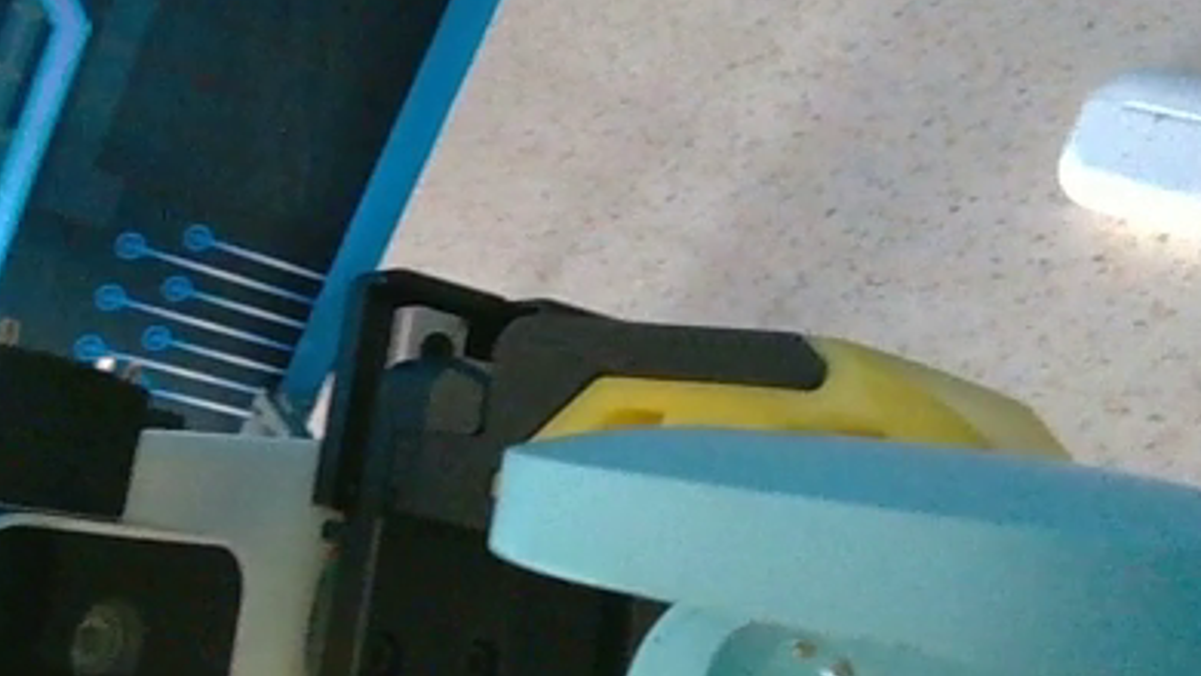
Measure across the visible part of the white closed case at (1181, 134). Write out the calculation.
Actual span ≈ 4.6 cm
Edge pixels: (1151, 233), (1199, 77)
Span in the image = √((1199 − 1151)² + (233 − 77)²) = 163 px
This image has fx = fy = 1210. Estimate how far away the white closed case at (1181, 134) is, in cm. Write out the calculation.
Depth = focal length × actual span ÷ span in the image = 1210 × 4.6 ÷ 163 = 34.1 cm
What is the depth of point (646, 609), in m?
0.164
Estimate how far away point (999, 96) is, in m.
0.423
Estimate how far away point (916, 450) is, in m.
0.088
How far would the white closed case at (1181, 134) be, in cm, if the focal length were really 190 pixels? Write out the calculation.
Depth = focal length × actual span ÷ span in the image = 190 × 4.6 ÷ 163 = 5.4 cm
